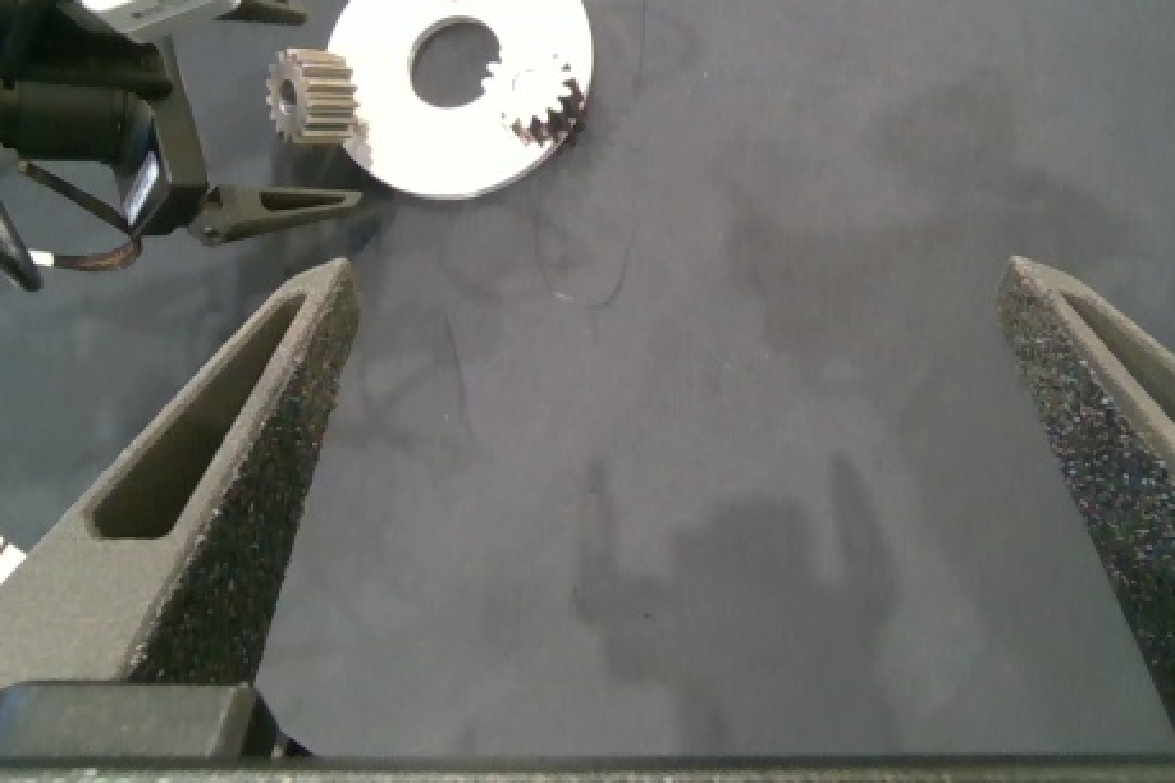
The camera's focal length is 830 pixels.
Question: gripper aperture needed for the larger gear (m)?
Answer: 0.042

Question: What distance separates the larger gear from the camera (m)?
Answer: 0.378

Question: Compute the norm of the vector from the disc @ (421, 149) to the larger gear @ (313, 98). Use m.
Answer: 0.053

